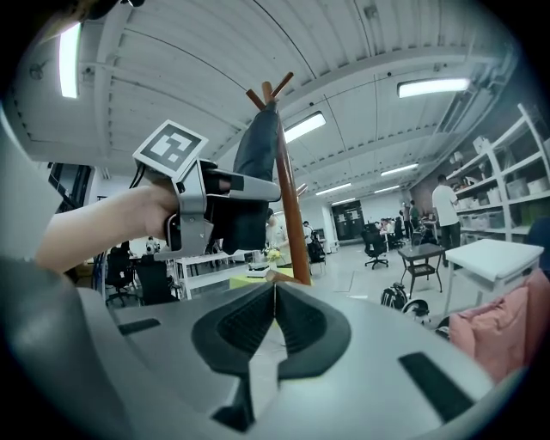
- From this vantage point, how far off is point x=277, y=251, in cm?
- 134 cm.
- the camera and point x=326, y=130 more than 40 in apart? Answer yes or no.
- Yes.
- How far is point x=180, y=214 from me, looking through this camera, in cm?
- 12 cm.
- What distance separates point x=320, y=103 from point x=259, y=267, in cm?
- 232 cm.
